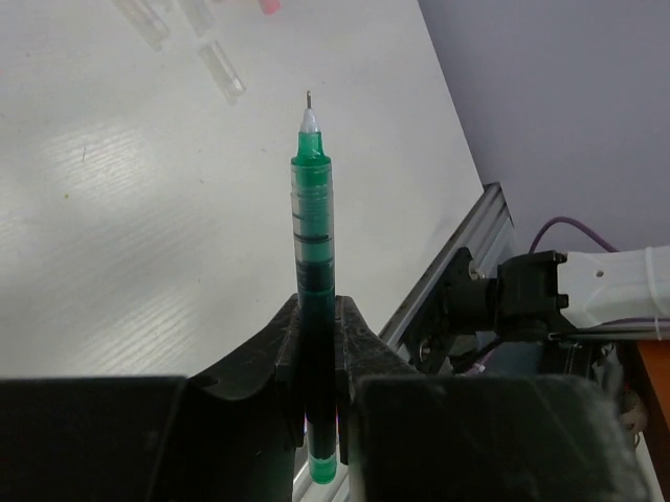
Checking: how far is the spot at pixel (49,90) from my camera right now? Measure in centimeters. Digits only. 22.1
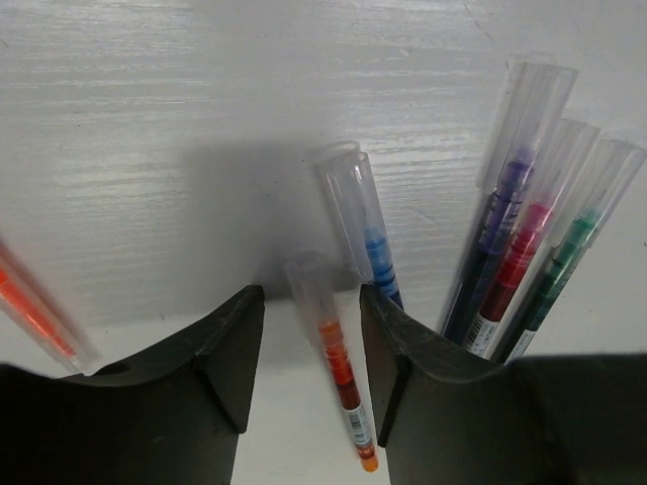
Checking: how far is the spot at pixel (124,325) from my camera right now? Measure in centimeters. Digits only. 14.7
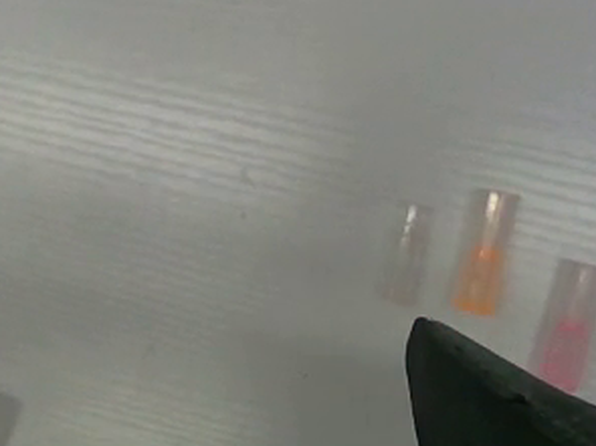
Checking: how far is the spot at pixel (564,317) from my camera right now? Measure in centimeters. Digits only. 25.5
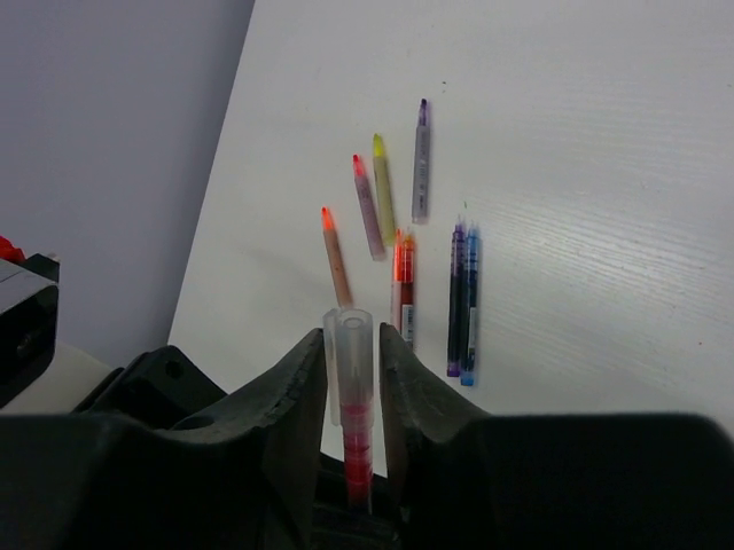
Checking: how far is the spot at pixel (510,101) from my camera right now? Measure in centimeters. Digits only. 33.0
